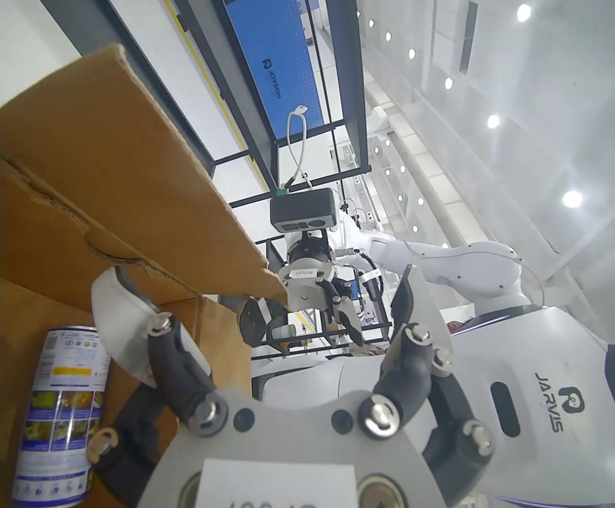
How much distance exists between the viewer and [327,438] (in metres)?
0.05

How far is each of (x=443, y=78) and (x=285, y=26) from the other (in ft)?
11.63

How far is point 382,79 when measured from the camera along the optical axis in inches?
188.07

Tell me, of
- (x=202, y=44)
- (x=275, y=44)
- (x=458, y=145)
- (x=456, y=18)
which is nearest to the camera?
(x=202, y=44)

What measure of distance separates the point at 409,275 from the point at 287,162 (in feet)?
10.95

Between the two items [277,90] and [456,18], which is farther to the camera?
[456,18]

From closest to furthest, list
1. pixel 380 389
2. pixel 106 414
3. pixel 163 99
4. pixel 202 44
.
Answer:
pixel 380 389 → pixel 106 414 → pixel 202 44 → pixel 163 99

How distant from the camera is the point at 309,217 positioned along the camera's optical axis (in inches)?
8.93

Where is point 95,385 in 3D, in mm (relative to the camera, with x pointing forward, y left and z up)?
(213, 196, -125)

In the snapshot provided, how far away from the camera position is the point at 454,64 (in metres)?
3.58

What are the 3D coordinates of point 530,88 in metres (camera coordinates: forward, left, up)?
(3.034, -3.541, 2.539)

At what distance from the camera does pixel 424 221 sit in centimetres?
524.7

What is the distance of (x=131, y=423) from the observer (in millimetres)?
76

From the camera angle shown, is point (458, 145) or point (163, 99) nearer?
point (163, 99)

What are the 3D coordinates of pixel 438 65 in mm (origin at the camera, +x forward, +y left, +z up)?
(3865, -2609, 3470)

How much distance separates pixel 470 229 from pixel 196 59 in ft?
17.08

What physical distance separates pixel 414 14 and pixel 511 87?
2100mm

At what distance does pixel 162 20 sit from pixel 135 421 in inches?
114.07

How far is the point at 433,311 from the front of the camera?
0.10 metres

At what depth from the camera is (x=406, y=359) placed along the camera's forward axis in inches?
2.81

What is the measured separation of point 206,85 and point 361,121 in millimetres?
2454

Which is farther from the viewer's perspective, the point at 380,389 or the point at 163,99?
the point at 163,99

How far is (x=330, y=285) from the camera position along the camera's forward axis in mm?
263
